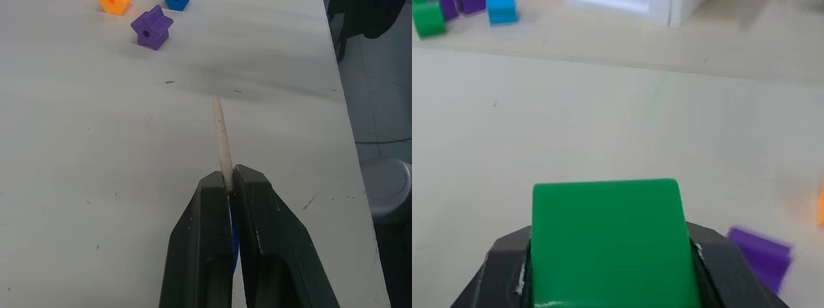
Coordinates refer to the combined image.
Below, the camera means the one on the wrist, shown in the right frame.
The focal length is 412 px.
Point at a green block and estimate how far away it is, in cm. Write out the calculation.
Pixel: (610, 248)
Edge pixels: (532, 268), (693, 265)
Apparent size = √((693 - 532)² + (268 - 265)²) = 161 px
Actual size ≈ 2.8 cm
Distance = focal length × actual size / apparent size = 412 × 2.8 / 161 = 7.2 cm
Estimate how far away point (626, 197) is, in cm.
7.9
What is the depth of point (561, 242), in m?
0.076
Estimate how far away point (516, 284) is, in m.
0.065
